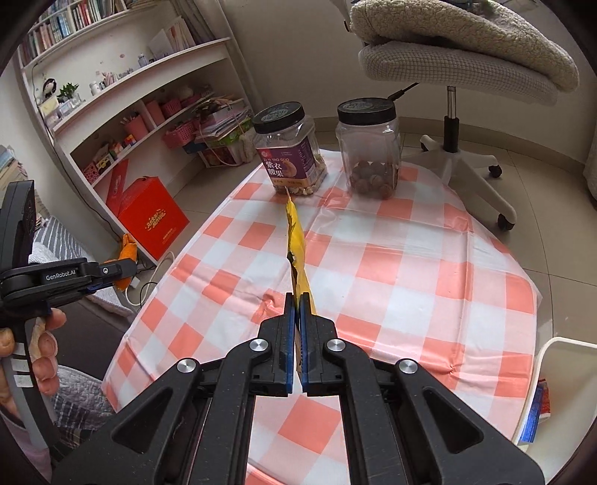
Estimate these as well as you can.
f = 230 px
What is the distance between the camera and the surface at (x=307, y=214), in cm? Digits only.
40.5
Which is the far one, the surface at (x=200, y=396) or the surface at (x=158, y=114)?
surface at (x=158, y=114)
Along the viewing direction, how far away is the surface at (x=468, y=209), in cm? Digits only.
60.6
